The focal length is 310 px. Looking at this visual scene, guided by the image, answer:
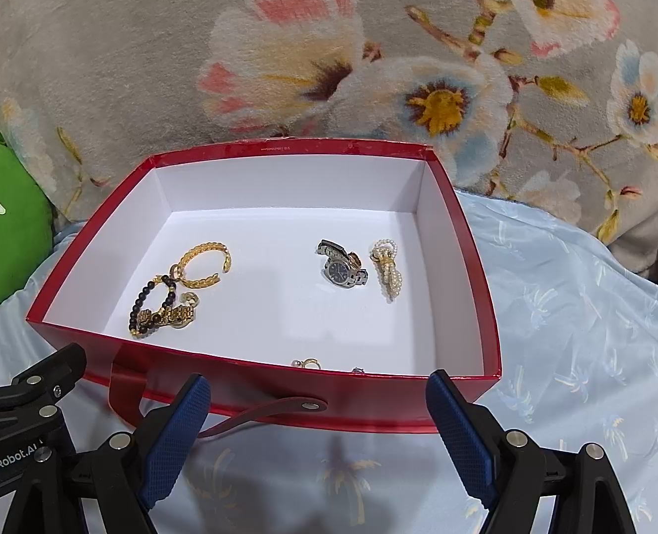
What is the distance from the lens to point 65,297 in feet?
0.64

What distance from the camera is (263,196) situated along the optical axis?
0.35 metres

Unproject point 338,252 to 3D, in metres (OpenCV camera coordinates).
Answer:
(0.009, -0.014, 0.297)

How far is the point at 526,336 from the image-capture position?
257 millimetres

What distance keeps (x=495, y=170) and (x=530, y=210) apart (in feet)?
0.27

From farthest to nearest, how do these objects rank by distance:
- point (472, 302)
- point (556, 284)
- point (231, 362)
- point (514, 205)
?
point (514, 205) > point (556, 284) > point (472, 302) > point (231, 362)

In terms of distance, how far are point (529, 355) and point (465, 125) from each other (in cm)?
25.6

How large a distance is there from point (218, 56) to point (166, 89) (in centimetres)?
7.6

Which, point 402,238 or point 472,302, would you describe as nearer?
point 472,302

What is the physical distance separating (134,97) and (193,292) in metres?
0.25

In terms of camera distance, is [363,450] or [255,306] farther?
[255,306]

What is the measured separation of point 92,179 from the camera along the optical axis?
1.118ft

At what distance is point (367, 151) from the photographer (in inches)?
11.81

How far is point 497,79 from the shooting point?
251 mm

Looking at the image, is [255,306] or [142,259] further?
[142,259]

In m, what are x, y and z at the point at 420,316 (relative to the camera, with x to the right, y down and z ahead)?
(0.080, 0.042, 0.258)

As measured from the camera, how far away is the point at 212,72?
26.3 centimetres

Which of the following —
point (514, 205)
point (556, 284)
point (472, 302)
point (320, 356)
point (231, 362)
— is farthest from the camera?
point (514, 205)

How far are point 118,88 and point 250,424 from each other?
38.5cm

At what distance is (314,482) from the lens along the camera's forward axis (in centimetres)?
16.5

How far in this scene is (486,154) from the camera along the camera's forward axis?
334 mm

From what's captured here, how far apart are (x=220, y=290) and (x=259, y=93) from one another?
211 mm

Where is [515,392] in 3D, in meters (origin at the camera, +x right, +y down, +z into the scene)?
(0.164, 0.105, 0.216)
